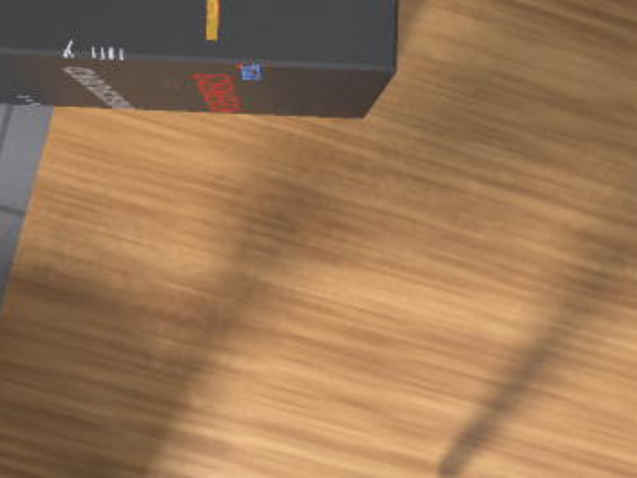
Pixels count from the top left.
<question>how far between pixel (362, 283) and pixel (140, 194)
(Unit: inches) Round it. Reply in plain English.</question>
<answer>The distance from pixel (362, 283) to pixel (140, 194) is 2 in.</answer>
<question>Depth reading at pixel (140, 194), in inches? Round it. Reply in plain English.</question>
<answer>Pixel (140, 194) lies at roughly 6 in from the camera.</answer>
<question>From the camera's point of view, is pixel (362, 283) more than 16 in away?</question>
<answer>No.</answer>
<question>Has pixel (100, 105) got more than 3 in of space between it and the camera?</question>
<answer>Yes.</answer>
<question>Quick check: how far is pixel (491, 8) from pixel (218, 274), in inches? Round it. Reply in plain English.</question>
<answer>The distance from pixel (491, 8) to pixel (218, 274) is 4 in.</answer>
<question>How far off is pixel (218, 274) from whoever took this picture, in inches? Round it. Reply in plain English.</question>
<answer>The camera sees pixel (218, 274) at a depth of 6 in.</answer>
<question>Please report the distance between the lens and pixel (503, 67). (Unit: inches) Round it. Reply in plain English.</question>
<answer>Pixel (503, 67) has a depth from the camera of 6 in.</answer>
